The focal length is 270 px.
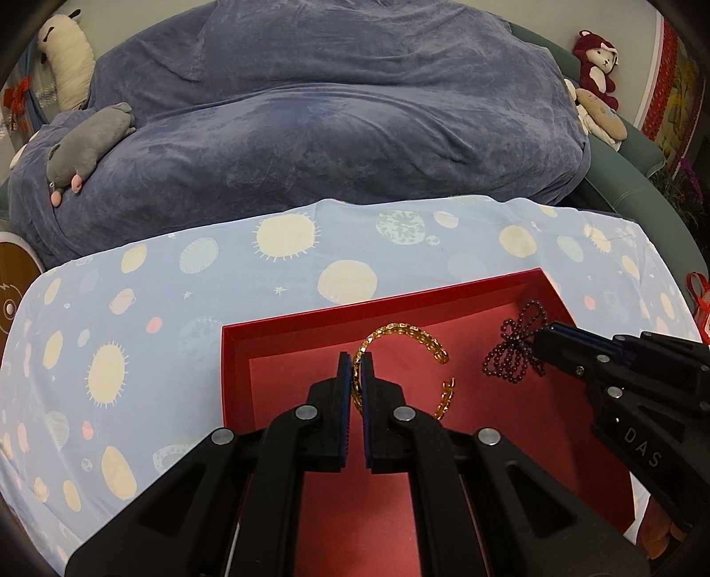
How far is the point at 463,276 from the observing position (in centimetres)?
24.2

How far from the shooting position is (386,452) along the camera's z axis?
0.062 m

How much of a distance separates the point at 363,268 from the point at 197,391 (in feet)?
0.571

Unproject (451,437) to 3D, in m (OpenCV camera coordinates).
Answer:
(0.028, 0.043, 0.068)

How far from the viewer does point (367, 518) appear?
12.5cm

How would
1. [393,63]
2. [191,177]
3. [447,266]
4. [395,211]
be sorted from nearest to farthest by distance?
[447,266] < [395,211] < [191,177] < [393,63]

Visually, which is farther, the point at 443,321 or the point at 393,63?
the point at 393,63

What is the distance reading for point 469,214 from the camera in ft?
0.965

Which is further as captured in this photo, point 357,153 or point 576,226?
point 357,153

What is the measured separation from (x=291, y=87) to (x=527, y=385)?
1.003 metres

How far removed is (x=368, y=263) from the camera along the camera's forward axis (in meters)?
0.247

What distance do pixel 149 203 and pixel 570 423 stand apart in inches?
35.39

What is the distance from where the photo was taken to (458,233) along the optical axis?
27.4cm

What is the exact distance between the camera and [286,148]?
22.86 inches

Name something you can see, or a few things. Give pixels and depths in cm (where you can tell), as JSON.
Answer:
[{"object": "gold cuff bracelet", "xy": [408, 369]}, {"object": "pale-blue cloth", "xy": [133, 311], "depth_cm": 20.5}, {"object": "beige toy", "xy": [599, 116]}, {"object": "cream plush toy", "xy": [67, 67]}, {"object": "blue-gray blanket", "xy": [355, 133], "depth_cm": 59.4}, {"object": "red box", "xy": [377, 311], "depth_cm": 17.3}]

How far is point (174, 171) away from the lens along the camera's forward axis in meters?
0.536

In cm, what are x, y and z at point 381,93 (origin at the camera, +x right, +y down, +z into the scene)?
(8.0, -60.6, 68.9)

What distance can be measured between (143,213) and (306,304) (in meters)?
0.679
